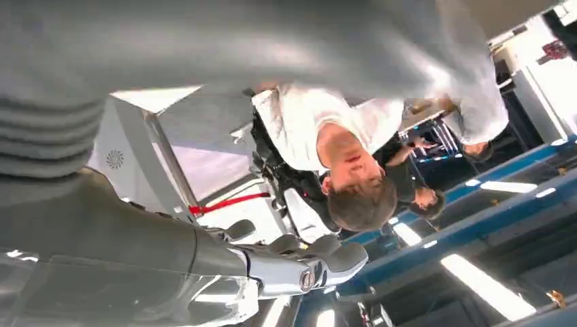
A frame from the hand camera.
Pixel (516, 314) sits 6.8 feet from the camera.
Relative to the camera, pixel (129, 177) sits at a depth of 4.4 feet.
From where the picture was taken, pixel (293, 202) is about 7.0 feet away.
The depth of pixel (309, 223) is 6.9 feet.
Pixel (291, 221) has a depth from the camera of 7.2 feet.
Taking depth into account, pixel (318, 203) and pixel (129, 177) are 4.0 feet apart.
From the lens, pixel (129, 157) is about 4.4 feet away.
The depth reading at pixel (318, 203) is 6.8 feet.
